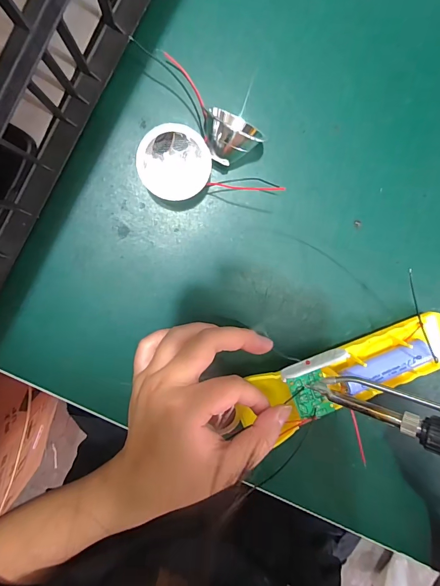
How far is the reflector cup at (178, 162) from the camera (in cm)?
22.6
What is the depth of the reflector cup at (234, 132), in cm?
22.7
